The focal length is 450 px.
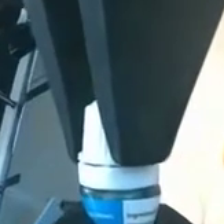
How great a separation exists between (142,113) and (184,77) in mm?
11

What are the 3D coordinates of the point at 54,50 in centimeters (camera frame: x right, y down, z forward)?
(-1.3, -1.4, 10.2)

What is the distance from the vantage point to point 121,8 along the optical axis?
8.3cm

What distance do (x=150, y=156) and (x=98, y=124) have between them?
0.013 m

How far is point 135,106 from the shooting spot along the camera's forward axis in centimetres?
8.8

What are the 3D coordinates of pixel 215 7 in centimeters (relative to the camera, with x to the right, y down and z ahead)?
(2.0, -2.0, 9.1)

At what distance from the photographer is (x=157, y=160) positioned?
9.2 cm

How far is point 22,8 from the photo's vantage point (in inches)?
29.50

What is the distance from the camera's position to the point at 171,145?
9.4 centimetres

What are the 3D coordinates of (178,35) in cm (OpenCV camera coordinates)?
(1.2, -1.5, 8.9)

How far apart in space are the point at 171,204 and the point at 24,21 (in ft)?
1.561

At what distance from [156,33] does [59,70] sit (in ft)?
0.083

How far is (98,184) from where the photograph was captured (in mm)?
92

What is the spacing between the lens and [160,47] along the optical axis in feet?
0.288

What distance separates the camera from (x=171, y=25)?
3.46 inches

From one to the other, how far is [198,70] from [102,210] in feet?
0.113

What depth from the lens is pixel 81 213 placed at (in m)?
0.095
